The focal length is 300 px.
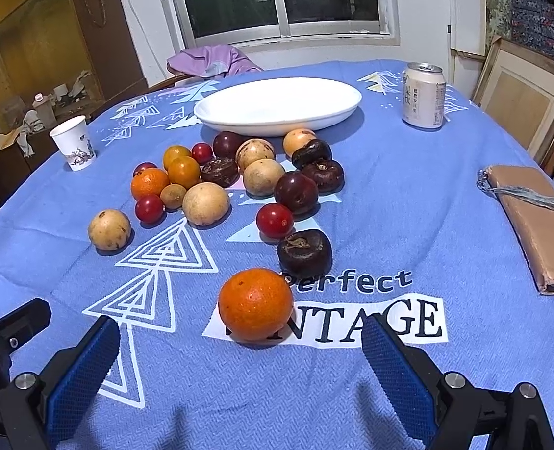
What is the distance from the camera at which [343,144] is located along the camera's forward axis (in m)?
0.38

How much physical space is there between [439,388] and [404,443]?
0.09 m

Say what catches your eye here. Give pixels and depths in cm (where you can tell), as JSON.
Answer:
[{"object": "brown wallet", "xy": [539, 228]}, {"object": "empty white oval plate", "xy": [279, 104], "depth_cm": 49.3}, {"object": "paper cup", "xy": [74, 142], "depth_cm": 41.7}, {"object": "dark fruit", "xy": [305, 252], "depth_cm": 21.5}, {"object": "drink can", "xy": [422, 95], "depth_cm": 35.6}]

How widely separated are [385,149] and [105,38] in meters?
1.43

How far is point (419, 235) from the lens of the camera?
24.0 cm

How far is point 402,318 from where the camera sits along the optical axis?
17.8 cm

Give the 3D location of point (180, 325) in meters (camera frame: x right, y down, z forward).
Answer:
(-0.068, 0.072, 0.201)

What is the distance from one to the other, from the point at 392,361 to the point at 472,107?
525 millimetres

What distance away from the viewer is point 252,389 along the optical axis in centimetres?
15.9

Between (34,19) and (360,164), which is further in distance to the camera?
(34,19)

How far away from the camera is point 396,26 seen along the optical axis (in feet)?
3.96

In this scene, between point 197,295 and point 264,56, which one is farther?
point 264,56

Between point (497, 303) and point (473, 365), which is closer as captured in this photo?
point (473, 365)

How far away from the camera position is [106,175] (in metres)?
0.41

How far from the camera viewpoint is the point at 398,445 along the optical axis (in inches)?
4.77

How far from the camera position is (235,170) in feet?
1.08

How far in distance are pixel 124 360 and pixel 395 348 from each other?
0.587 feet

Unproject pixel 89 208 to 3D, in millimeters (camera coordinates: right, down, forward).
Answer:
(-244, -23, 342)
